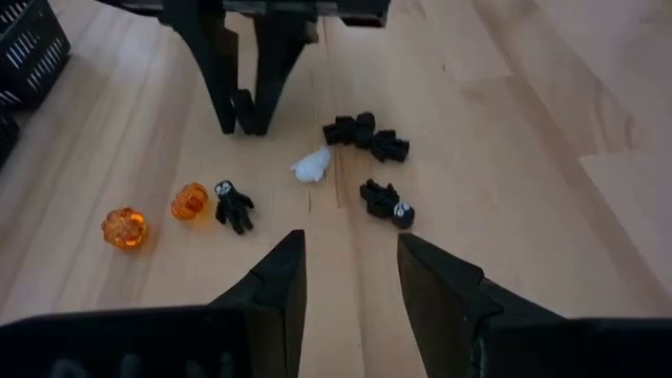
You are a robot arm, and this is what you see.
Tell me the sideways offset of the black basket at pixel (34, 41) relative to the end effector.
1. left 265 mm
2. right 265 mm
1
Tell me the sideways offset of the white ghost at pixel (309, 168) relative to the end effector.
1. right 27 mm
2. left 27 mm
2
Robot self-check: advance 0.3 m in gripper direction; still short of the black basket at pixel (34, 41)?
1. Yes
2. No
2
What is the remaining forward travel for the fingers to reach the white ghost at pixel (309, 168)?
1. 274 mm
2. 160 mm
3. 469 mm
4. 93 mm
4
